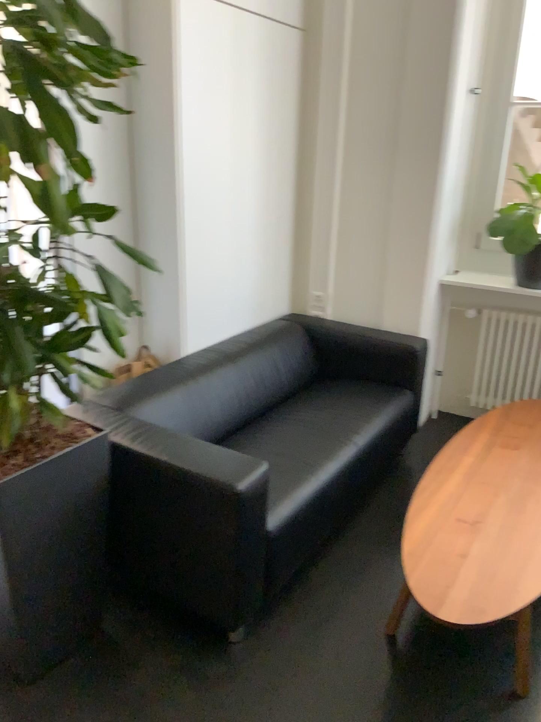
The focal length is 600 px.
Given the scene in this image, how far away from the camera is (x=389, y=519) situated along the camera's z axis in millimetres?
2719

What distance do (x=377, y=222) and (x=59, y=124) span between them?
225 cm

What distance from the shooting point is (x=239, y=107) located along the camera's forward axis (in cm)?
288

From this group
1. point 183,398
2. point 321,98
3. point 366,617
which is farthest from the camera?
point 321,98

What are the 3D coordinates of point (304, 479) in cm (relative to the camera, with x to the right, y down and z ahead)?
(13, 47, 223)

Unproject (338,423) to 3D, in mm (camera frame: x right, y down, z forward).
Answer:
(308, 313, 2695)

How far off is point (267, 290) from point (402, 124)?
113 centimetres

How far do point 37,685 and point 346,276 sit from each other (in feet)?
7.99

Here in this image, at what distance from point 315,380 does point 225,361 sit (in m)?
0.68

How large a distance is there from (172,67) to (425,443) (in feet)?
7.54

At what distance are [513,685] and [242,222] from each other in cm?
228

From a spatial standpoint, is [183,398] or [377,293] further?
[377,293]

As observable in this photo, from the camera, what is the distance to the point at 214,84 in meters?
2.68

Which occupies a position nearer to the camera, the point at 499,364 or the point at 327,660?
the point at 327,660

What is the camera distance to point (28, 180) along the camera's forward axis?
128cm

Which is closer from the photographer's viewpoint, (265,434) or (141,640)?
(141,640)

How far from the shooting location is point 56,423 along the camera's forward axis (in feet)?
6.00

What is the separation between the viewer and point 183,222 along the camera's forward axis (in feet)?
8.50

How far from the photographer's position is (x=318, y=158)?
3279 mm

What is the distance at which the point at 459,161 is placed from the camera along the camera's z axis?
3.40 m

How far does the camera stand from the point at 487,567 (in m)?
1.80

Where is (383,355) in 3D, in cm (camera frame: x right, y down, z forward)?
(60, 1, 315)

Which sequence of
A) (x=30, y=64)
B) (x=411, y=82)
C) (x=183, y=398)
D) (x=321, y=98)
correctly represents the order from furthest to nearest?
1. (x=321, y=98)
2. (x=411, y=82)
3. (x=183, y=398)
4. (x=30, y=64)
